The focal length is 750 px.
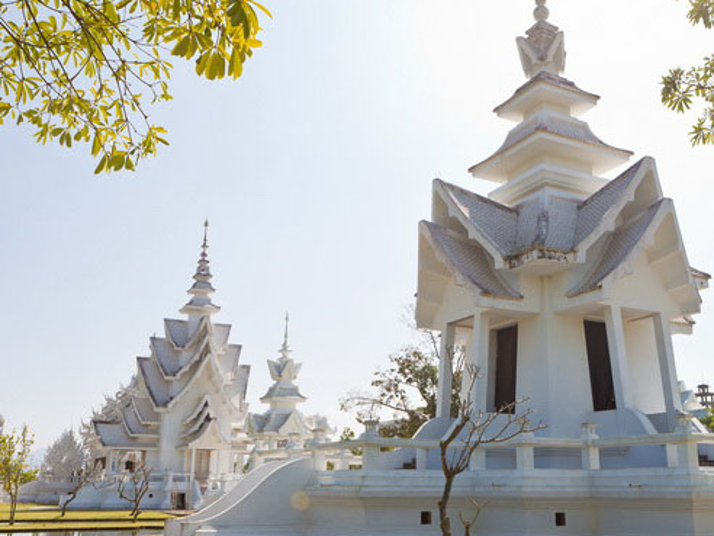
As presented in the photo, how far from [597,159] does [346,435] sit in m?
22.4

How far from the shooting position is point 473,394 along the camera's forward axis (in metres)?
17.3

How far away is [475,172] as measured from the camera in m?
21.4

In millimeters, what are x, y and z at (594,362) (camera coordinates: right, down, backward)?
(5670, 2251, -17412)

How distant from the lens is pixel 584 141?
19.5 m

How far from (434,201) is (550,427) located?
22.0 ft

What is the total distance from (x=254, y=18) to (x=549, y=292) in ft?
46.7

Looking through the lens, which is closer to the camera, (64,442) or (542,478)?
(542,478)

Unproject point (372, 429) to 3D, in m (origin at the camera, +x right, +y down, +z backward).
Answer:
(0.30, 3.03, -13.99)

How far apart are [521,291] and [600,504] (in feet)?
18.4

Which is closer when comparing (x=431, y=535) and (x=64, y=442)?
(x=431, y=535)

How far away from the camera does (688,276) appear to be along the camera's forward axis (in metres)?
17.3

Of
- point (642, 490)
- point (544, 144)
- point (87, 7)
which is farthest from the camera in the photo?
point (544, 144)

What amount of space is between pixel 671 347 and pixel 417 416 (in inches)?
539

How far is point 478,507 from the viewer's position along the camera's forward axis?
12.9 m

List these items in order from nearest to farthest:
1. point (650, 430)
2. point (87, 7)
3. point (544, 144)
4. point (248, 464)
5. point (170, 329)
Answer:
point (87, 7), point (650, 430), point (544, 144), point (248, 464), point (170, 329)

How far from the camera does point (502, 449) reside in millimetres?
15686

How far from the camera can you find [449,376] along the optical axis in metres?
18.5

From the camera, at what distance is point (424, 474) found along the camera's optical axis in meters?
14.1

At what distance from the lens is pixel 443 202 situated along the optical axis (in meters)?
19.2

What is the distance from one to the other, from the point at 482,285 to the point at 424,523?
5615 millimetres

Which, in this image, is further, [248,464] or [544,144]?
[248,464]

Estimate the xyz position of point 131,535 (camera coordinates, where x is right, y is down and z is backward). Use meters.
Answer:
(-6.63, 7.89, -22.35)
